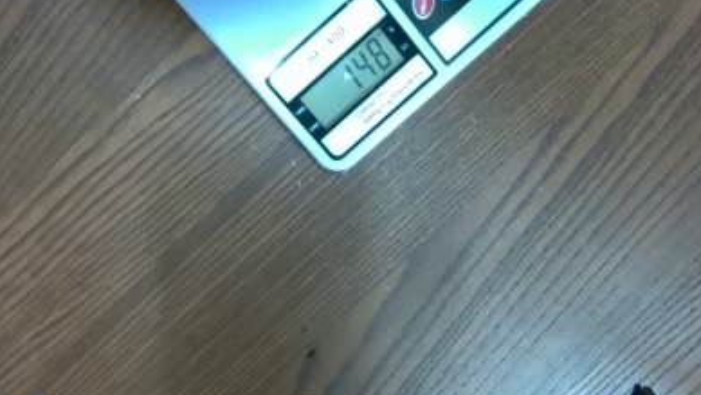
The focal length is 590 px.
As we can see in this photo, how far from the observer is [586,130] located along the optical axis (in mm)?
318

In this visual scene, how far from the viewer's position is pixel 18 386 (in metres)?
0.315

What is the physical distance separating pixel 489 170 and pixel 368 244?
3.00 inches

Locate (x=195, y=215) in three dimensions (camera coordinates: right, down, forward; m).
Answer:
(-0.083, 0.010, 0.312)

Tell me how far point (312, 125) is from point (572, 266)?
16.2 cm

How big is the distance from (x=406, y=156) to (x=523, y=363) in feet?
0.440

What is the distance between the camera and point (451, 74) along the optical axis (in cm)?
29.8

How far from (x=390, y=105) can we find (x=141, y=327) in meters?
0.179

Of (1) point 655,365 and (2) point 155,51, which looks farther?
(1) point 655,365

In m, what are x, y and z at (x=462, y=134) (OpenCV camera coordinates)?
(0.060, -0.033, 0.315)

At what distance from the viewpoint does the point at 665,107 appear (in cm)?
31.9

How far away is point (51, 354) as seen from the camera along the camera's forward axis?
0.314m

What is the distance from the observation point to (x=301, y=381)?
321mm

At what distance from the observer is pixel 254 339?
31.8 cm

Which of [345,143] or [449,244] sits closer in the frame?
[345,143]

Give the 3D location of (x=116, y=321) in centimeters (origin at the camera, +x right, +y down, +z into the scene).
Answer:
(-12.8, 6.8, 31.4)

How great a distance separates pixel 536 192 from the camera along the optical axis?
31.9 centimetres

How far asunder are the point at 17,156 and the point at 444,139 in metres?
0.225

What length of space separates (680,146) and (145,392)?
324 millimetres

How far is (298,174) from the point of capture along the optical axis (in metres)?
0.313
